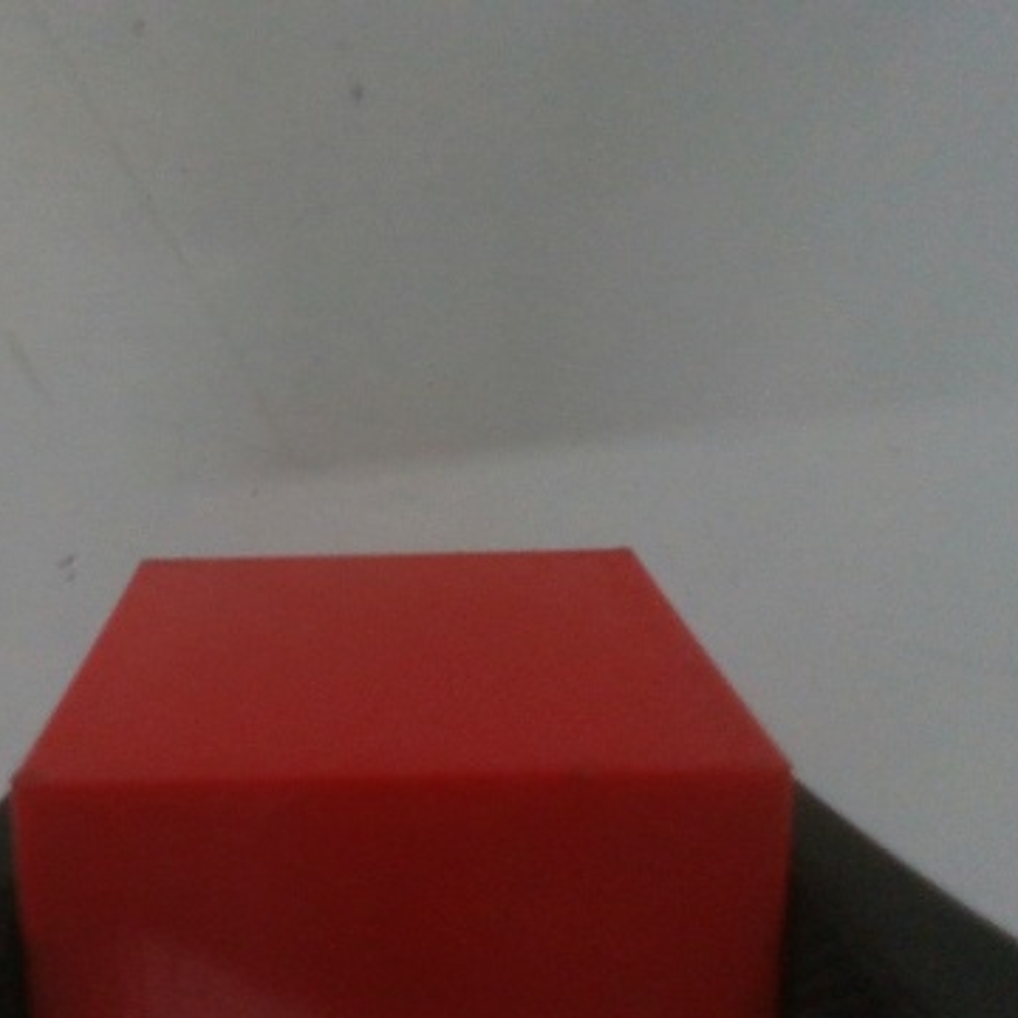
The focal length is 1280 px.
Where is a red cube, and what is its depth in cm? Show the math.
Pixel: (397, 764)
Edges: (15, 784), (793, 784)
Span in pixels = 793 - 15 = 778 px
Real span ≈ 5.7 cm
Distance from the camera = focal length * real span / span in pixels = 1280 * 5.7 / 778 = 9.4 cm
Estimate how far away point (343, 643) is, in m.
0.121
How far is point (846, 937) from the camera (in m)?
0.082
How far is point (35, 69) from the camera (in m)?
0.166
